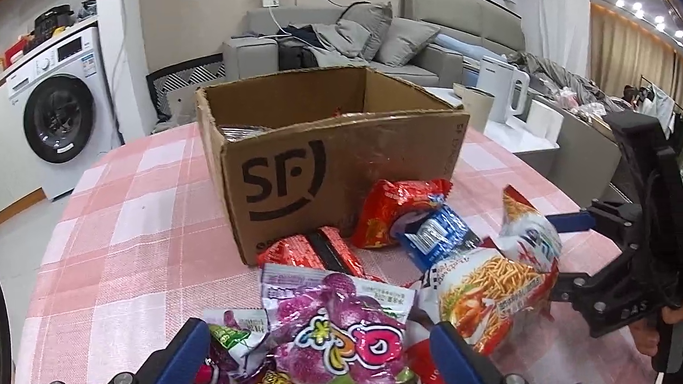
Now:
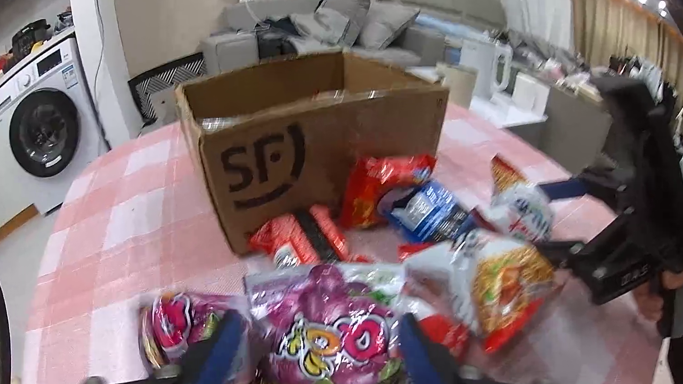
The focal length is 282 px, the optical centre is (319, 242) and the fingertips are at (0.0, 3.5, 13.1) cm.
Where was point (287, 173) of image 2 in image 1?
[305, 189]
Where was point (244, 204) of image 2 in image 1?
[260, 216]
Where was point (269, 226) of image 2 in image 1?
[281, 245]
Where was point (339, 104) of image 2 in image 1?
[362, 123]
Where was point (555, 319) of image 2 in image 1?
[552, 349]
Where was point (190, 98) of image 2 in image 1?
[212, 102]
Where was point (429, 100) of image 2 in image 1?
[450, 125]
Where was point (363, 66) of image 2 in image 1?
[386, 84]
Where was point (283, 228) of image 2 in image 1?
[295, 248]
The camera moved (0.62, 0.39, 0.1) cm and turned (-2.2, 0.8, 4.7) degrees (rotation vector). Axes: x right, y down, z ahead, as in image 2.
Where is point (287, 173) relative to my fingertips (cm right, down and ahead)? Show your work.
Same point in image 1: (305, 189)
Lens distortion: small
With the camera's turn undone = (305, 189) rotated by (2.2, -0.8, -4.7) degrees = (296, 179)
Shift in x = 296 − 287 = 9 px, too small to triangulate
Estimated depth ≈ 17.7 cm
Right of the camera ≈ -2.1 cm
Down from the camera ≈ -4.5 cm
From the fingertips = (right, down, depth) − fingertips = (-2.1, -4.5, 17.7) − (0.0, 3.5, 13.1) = (-2.1, -8.0, 4.6) cm
Would closing now pinch that exact spot? no
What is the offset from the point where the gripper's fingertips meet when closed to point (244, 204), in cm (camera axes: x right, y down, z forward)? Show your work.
Same point in image 1: (260, 216)
Lens distortion: small
With the camera's turn undone = (260, 216) rotated by (2.2, -0.8, -4.7) degrees = (253, 210)
Shift in x = 253 − 244 = 9 px, too small to triangulate
Estimated depth ≈ 17.9 cm
Right of the camera ≈ -4.9 cm
Down from the camera ≈ -2.5 cm
From the fingertips = (right, down, depth) − fingertips = (-4.9, -2.5, 17.9) − (0.0, 3.5, 13.1) = (-4.9, -6.0, 4.8) cm
Would closing now pinch that exact spot? no
